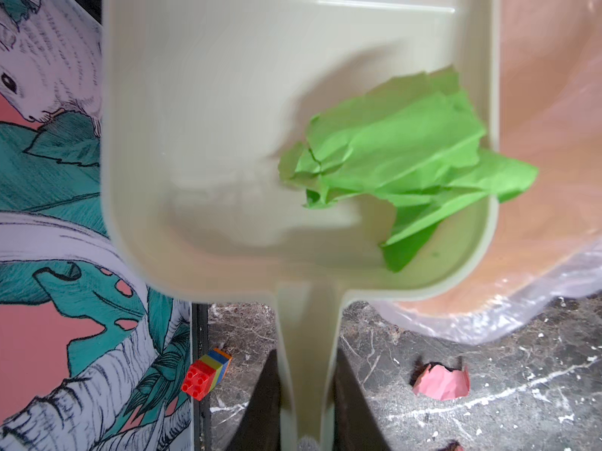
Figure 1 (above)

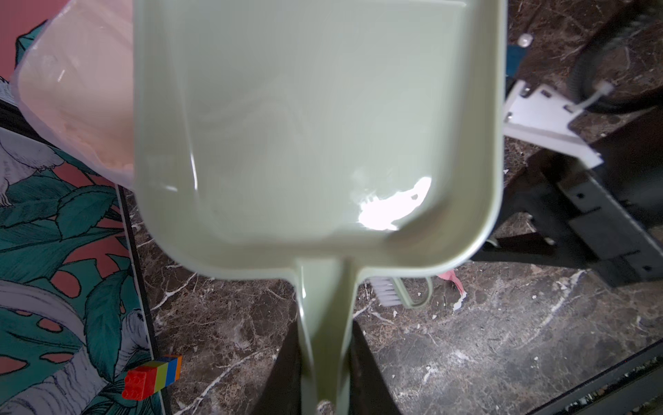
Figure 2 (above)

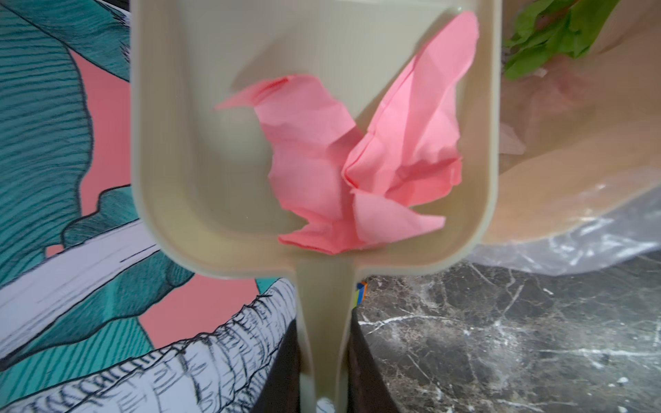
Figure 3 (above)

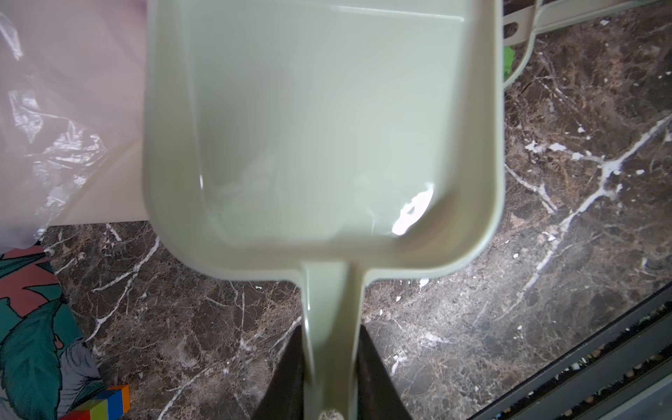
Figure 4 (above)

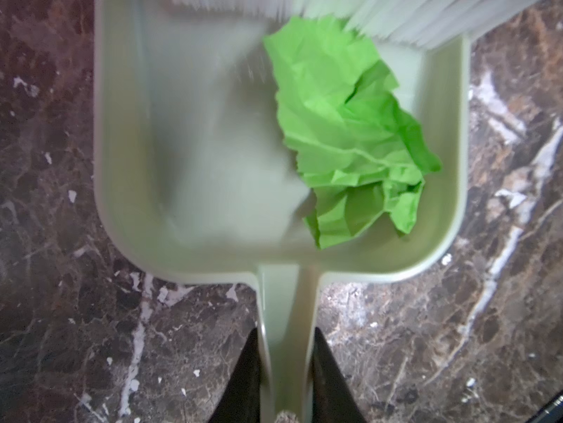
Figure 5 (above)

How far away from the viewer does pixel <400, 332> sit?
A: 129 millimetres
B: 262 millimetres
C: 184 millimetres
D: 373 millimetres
A
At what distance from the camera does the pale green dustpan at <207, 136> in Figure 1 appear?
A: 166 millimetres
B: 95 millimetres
B
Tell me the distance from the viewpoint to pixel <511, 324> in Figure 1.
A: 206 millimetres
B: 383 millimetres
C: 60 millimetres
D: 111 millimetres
D
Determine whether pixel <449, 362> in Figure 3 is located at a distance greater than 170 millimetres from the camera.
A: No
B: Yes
B
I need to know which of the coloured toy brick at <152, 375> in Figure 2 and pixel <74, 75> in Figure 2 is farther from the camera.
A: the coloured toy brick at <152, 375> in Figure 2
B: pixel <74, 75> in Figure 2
A
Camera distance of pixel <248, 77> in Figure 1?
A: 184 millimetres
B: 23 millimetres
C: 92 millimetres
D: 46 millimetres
C
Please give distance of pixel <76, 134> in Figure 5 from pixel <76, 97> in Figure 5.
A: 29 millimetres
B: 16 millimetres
B
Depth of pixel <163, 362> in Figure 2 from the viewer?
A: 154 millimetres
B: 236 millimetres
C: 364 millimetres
C
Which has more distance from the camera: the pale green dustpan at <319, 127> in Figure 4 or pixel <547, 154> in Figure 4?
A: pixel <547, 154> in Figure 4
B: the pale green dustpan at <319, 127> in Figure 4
A
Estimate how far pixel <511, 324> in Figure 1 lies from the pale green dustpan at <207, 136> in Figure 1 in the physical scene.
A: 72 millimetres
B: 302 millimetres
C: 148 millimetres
C
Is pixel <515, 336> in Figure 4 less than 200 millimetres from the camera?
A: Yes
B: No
B
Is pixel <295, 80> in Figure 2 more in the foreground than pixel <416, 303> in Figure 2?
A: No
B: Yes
B
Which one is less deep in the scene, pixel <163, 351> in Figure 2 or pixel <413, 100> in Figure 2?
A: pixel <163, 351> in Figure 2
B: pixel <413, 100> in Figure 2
B
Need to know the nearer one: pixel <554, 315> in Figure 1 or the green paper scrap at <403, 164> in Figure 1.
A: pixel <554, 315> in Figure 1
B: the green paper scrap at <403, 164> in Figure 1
B
